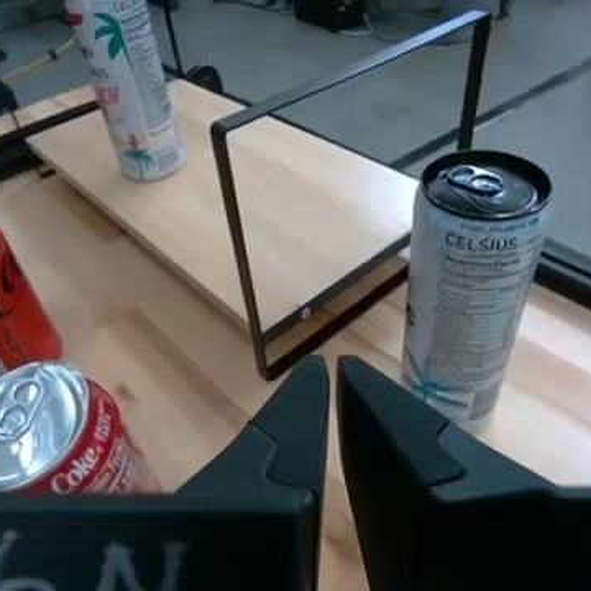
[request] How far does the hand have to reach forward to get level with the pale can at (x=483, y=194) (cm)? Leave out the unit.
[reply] 12.5
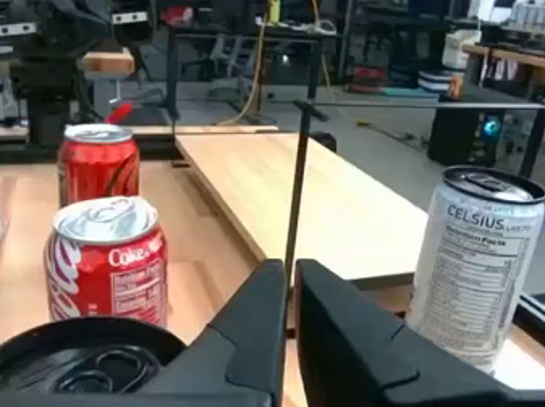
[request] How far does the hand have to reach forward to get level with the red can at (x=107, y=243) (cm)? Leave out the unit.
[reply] 13.7
